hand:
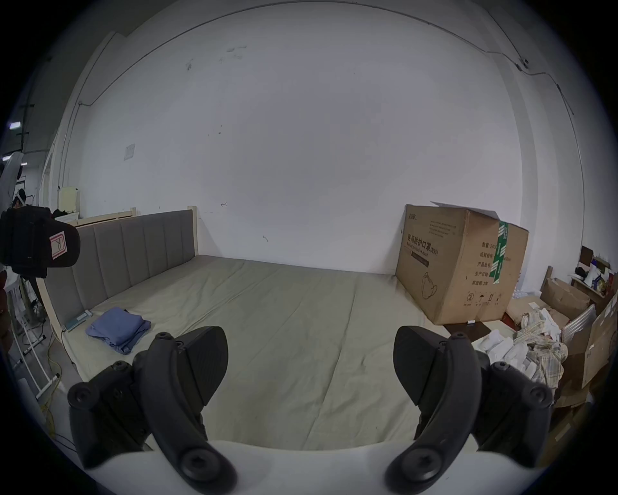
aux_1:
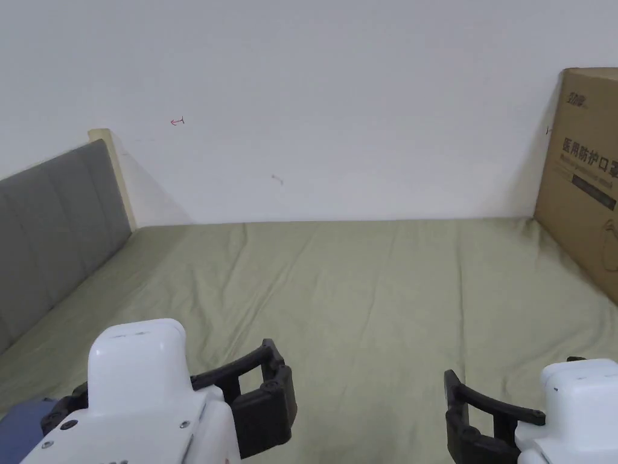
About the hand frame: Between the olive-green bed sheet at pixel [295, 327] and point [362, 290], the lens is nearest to the olive-green bed sheet at pixel [295, 327].
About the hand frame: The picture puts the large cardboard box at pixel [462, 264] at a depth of 55.4 centimetres.
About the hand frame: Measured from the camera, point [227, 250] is 127.9 centimetres away.
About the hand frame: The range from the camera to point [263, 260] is 127.3 centimetres.
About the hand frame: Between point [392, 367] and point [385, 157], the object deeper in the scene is point [385, 157].
